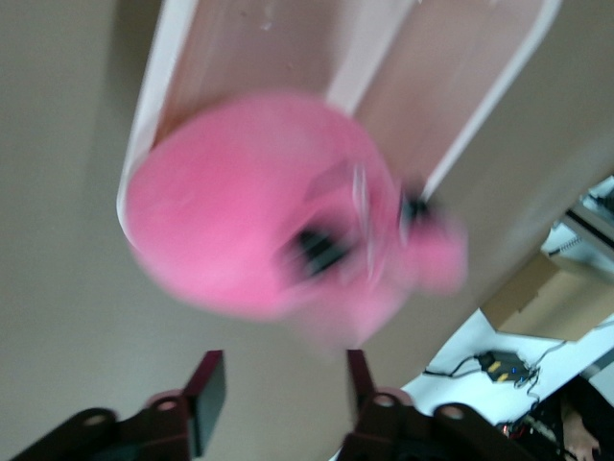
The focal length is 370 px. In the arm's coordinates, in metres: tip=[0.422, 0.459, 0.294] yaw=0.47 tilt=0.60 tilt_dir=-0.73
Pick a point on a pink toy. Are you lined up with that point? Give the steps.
Pink toy: at (263, 206)
Going straight down, the gripper lands at: (251, 226)
Offset right in the picture ≈ 0.009 m
Offset up in the picture ≈ 0.010 m
Picture right, in the arm's axes = (cos(yaw), sin(yaw)) = (cos(0.47), sin(0.47)) = (0.892, 0.453)
Picture up, in the arm's axes = (-sin(yaw), cos(yaw)) = (-0.453, 0.892)
Move = offset right * picture right + offset up * picture up = 0.009 * (0.892, 0.453) + 0.010 * (-0.453, 0.892) = (0.003, 0.013) m
New position = tip + move = (0.422, 0.459) + (0.003, 0.013) = (0.425, 0.472) m
Length of the move = sqrt(0.003^2 + 0.013^2) = 0.013 m
Lined up (within 0.02 m)? 0.013 < 0.02, so yes
